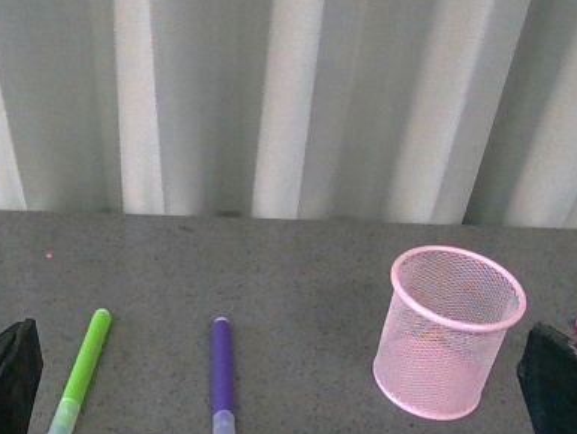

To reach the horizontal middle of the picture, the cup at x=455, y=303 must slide left.
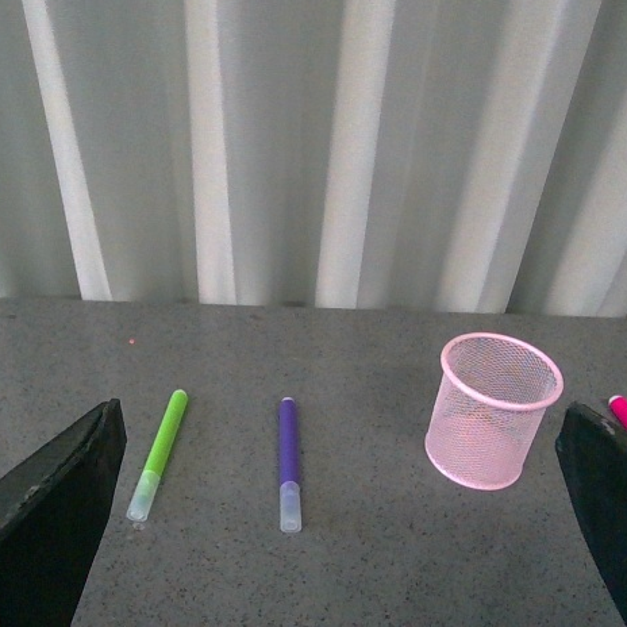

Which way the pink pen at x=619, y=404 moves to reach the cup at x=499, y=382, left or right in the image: left.
